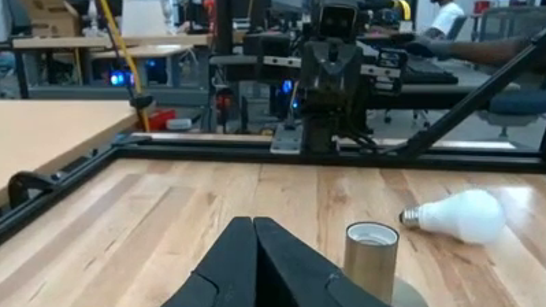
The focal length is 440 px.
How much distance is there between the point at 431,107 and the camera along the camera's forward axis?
1.200 meters

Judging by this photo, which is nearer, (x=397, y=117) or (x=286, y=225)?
(x=286, y=225)

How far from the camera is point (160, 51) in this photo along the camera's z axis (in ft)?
8.564

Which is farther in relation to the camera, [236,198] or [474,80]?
[474,80]

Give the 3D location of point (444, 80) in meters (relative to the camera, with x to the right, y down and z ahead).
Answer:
(0.444, -0.192, 1.232)

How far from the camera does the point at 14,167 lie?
27.94 inches

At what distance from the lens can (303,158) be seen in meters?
0.776

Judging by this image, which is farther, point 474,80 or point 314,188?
point 474,80

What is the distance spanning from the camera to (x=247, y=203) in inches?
24.34

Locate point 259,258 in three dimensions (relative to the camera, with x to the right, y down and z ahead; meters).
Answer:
(-0.003, 0.020, 0.083)

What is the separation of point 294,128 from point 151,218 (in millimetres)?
418

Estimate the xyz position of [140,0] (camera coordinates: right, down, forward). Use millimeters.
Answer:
(-827, -949, 2686)

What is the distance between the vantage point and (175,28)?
292.2cm

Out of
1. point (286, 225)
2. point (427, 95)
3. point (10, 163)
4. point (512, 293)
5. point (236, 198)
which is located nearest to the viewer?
point (512, 293)

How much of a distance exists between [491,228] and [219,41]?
0.988 meters

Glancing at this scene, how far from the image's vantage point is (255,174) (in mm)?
729

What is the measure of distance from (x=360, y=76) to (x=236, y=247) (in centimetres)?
59.0

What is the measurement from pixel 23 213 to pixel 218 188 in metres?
0.274

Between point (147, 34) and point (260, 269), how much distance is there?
112.53 inches

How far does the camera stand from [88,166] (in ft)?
2.355

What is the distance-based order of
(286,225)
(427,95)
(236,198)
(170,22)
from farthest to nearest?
(170,22) > (427,95) > (236,198) > (286,225)

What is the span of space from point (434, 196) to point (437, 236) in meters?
0.122

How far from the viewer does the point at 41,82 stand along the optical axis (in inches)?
125.08
